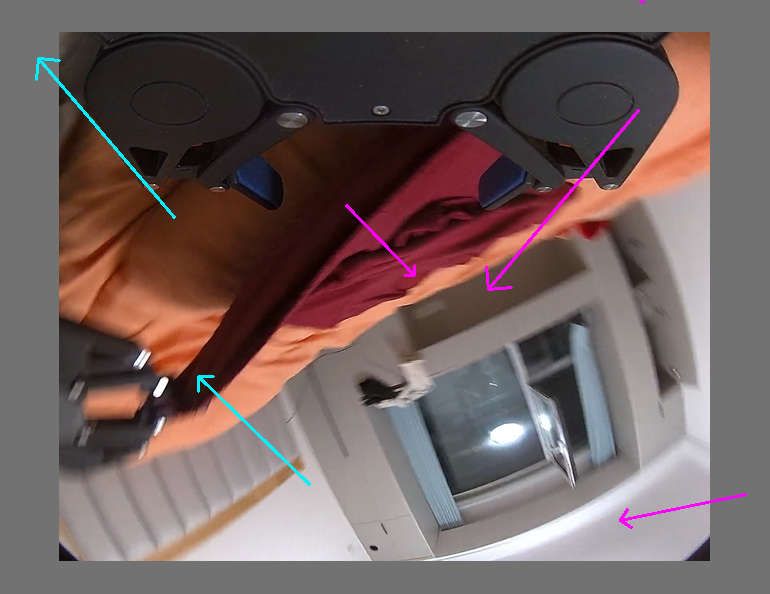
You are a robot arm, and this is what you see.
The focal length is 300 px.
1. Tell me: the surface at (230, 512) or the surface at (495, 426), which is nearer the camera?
surface at (230, 512)
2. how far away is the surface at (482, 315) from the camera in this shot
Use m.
2.46
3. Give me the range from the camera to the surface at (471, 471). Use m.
2.56
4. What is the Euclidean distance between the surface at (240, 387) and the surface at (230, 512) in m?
0.90
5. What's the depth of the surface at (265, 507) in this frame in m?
1.37
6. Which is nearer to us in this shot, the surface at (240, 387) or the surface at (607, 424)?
surface at (240, 387)
